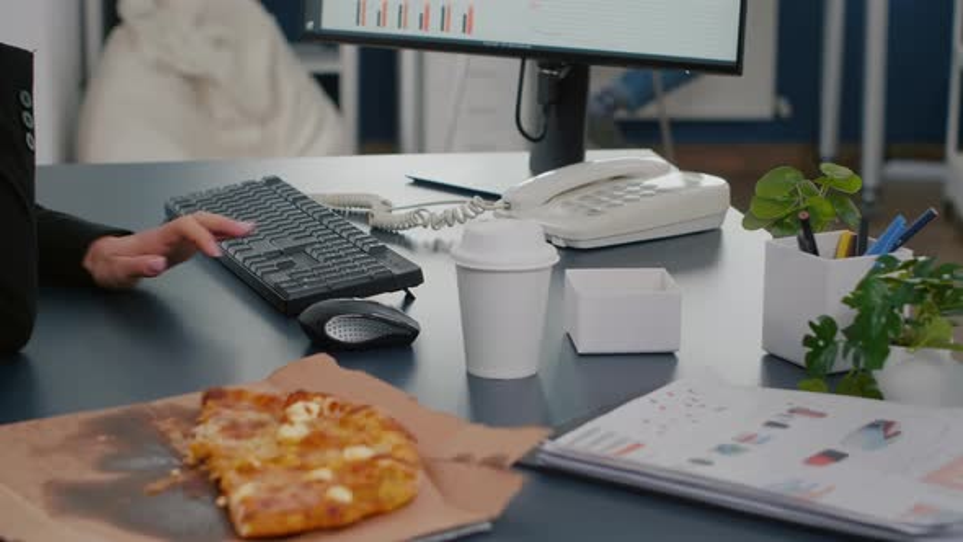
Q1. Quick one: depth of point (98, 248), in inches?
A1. It's roughly 75.3 inches from the lens.

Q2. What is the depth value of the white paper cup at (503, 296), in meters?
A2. It's roughly 1.602 meters from the lens.

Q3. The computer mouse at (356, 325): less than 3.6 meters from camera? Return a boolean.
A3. True

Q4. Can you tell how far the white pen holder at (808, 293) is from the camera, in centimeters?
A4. It's roughly 164.6 centimeters from the lens.

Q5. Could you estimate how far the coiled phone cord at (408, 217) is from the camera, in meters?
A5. 2.171 meters.

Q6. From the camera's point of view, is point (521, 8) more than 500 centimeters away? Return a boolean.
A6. False

